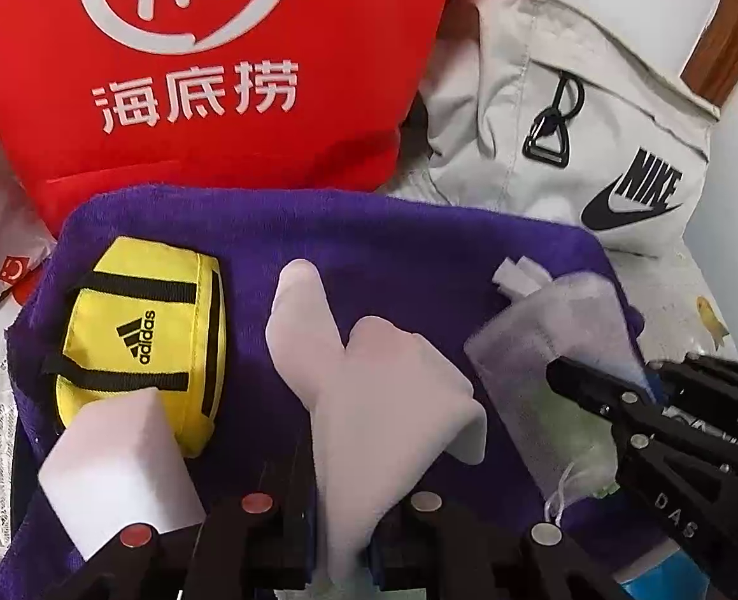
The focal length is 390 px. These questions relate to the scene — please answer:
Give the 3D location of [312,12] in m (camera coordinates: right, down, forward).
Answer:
(-0.020, -0.121, 0.130)

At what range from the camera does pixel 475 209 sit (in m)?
0.224

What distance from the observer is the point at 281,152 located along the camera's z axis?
191mm

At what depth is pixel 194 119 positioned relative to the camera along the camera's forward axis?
0.521 ft

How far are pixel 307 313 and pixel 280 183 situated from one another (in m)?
0.113

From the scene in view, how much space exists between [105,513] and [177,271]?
12.9 cm

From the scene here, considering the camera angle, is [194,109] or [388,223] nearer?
[194,109]

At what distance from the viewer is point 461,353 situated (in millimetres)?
205

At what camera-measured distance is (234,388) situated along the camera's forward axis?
0.551 feet

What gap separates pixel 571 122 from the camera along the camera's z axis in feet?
0.681

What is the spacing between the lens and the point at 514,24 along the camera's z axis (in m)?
0.180

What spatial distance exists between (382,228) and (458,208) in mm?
48

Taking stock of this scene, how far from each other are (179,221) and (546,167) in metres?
0.218

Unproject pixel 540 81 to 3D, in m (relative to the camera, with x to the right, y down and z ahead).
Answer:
(0.109, -0.136, 0.199)

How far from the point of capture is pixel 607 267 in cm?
23.3

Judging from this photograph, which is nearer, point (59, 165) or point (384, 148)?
point (59, 165)

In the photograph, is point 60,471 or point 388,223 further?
point 388,223

